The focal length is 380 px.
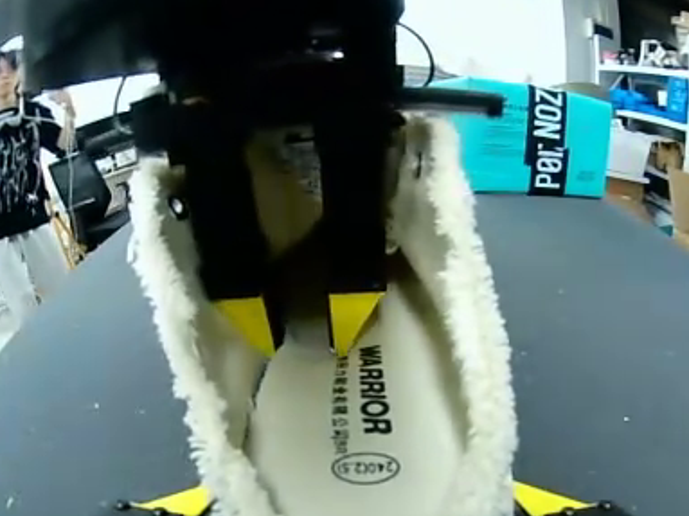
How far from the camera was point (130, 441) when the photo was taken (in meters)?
0.126

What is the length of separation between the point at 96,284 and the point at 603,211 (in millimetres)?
566

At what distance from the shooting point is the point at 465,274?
89 mm

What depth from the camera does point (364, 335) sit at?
0.142 metres

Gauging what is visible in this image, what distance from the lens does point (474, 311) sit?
8.3 cm

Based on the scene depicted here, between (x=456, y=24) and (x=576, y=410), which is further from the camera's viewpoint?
(x=456, y=24)

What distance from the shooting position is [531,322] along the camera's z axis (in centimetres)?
18.2

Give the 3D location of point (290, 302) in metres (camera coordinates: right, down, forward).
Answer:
(-0.023, 0.019, 0.161)

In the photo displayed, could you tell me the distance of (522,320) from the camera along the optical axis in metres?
0.184

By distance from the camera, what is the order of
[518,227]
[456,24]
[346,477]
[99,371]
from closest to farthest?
[346,477]
[99,371]
[518,227]
[456,24]

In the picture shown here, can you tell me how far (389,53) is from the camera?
3.63 inches

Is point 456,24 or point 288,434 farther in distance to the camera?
point 456,24

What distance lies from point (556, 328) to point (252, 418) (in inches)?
6.22

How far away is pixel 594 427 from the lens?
0.112 m

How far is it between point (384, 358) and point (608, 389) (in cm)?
10.5

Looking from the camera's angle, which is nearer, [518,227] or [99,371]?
[99,371]

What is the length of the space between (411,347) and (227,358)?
0.061 metres

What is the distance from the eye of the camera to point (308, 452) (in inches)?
3.38

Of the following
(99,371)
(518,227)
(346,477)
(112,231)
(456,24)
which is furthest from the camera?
(456,24)

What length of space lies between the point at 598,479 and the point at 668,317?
0.508ft

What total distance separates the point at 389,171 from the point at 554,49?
4072mm

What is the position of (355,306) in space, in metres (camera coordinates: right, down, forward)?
(0.004, 0.017, 0.131)

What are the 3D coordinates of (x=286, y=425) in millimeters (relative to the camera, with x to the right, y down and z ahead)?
(-17, 47, 98)
